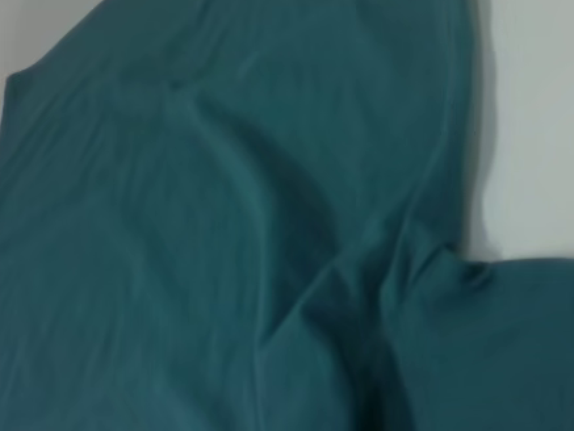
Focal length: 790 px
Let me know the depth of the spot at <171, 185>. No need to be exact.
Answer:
Somewhere near 48 centimetres.
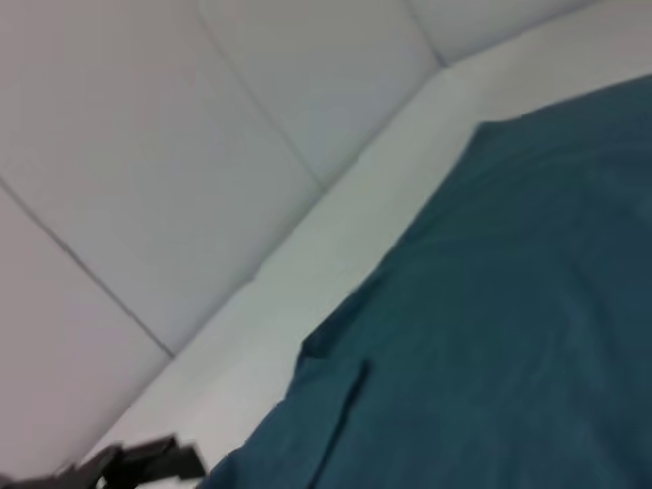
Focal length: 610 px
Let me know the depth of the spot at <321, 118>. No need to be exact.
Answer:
Somewhere near 107 centimetres.
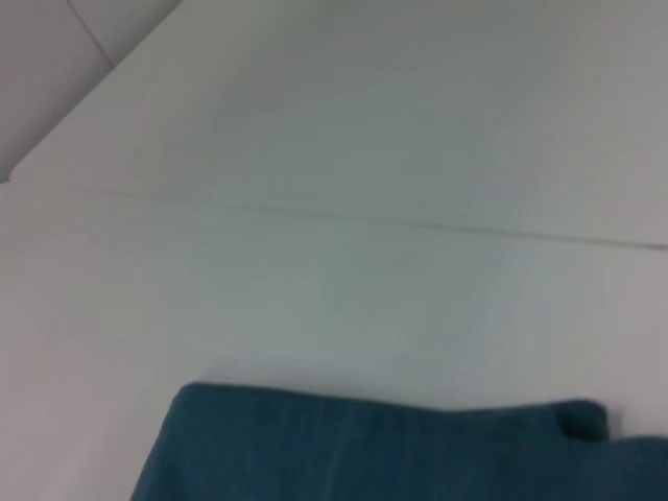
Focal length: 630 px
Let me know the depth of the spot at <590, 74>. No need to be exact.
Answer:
Somewhere near 48 centimetres.
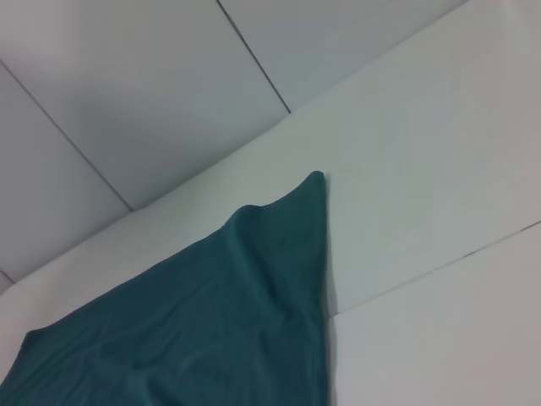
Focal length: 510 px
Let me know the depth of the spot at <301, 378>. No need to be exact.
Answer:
Somewhere near 37 centimetres.
